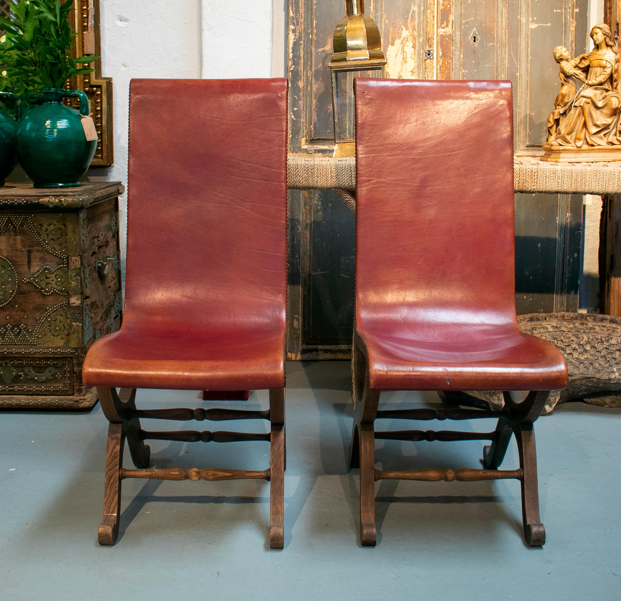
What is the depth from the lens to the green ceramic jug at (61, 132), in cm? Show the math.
Opposite edges: (55, 87), (55, 187)
Physical span across the view ≈ 37.1 cm
Span in pixels = 187 - 87 = 100 px
Focal length ≈ 630 px
Depth = focal length · physical span / span in pixels = 630 · 37.1 / 100 = 233.7 cm
